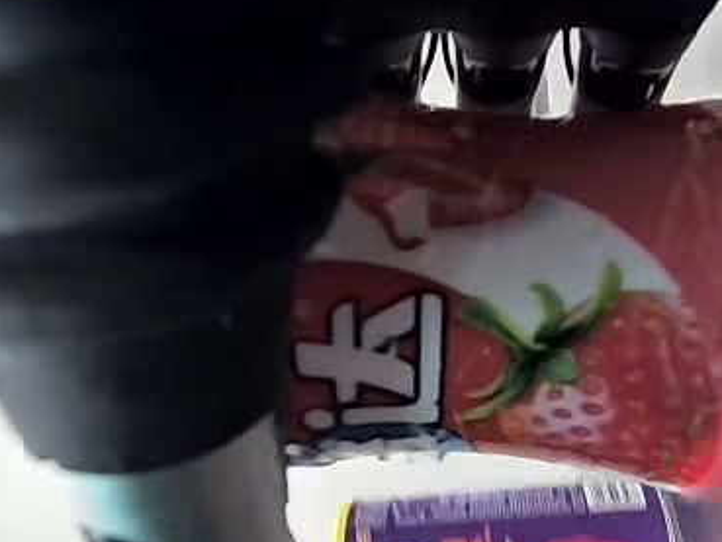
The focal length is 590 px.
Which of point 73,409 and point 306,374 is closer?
point 73,409

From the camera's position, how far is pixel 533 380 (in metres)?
0.087

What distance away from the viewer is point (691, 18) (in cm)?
8.6

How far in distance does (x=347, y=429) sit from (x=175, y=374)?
0.038 meters

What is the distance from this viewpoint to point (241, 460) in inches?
2.72

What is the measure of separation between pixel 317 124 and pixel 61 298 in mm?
29

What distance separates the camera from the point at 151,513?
0.221ft

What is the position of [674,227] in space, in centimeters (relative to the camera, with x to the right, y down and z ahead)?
(4.4, -0.6, 8.3)

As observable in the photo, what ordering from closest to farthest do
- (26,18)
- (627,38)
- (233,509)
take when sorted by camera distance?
(26,18) → (233,509) → (627,38)

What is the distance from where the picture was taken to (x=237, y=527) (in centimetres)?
7.2

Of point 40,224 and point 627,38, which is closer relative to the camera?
point 40,224

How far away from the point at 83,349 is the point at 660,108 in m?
0.085

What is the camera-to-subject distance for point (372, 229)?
86mm

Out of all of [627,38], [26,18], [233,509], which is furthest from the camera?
[627,38]

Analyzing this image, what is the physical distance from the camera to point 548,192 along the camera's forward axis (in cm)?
8.5

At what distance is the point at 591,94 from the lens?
0.357 ft

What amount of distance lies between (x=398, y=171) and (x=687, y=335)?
4.8 centimetres

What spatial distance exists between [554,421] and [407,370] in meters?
0.024

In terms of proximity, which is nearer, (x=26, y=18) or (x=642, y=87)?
(x=26, y=18)

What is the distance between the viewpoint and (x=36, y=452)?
0.065 m

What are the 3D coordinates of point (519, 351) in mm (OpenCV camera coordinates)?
(23, 12, 86)

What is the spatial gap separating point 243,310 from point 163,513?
27mm

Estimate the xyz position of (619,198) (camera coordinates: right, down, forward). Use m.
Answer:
(0.037, -0.010, 0.084)
